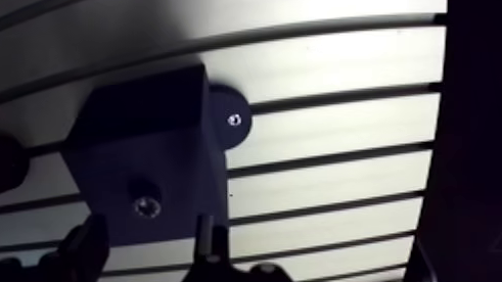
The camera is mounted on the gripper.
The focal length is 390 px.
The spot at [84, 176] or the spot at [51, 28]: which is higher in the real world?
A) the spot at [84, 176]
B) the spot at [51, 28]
A)
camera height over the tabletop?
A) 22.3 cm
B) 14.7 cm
A)
